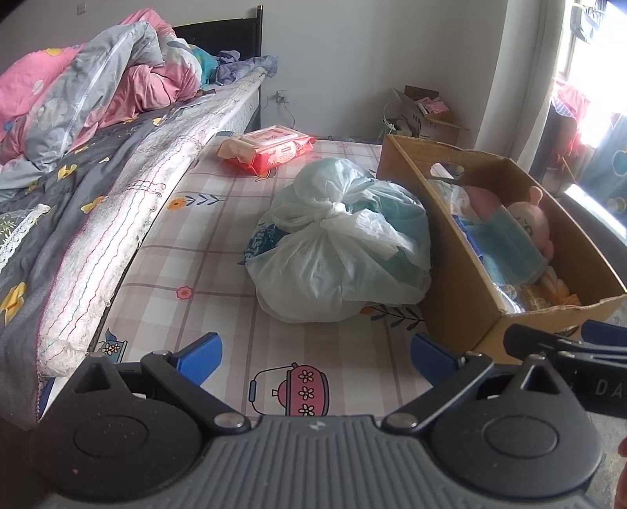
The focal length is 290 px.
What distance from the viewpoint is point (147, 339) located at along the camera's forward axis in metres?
0.276

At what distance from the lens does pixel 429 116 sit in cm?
154.7

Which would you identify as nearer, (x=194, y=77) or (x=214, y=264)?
(x=214, y=264)

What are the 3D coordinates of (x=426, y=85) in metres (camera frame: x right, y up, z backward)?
(0.799, 1.326, -1.719)

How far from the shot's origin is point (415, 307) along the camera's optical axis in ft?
1.121

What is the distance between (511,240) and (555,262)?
3.74 inches

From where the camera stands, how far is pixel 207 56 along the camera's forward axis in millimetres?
1167

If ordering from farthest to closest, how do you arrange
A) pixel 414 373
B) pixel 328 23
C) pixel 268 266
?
pixel 328 23
pixel 268 266
pixel 414 373

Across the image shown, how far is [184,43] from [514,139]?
1830 mm

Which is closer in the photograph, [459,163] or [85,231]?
[85,231]

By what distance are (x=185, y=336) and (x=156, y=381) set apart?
237mm

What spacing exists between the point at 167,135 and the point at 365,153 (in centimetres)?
49.9

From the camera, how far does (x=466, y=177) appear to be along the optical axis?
51.4 centimetres

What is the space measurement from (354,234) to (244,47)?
1876mm

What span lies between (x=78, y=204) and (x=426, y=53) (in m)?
2.175

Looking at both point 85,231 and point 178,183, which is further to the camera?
point 178,183

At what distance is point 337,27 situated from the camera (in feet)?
4.703

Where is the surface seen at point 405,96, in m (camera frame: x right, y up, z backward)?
(0.596, 1.147, -1.653)

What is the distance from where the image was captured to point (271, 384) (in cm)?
26.4

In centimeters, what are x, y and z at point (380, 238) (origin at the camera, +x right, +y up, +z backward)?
(6.1, 2.8, -27.7)

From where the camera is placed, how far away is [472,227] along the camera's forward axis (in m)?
0.436

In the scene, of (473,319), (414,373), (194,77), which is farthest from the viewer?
(194,77)

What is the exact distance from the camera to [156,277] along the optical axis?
1.107 ft
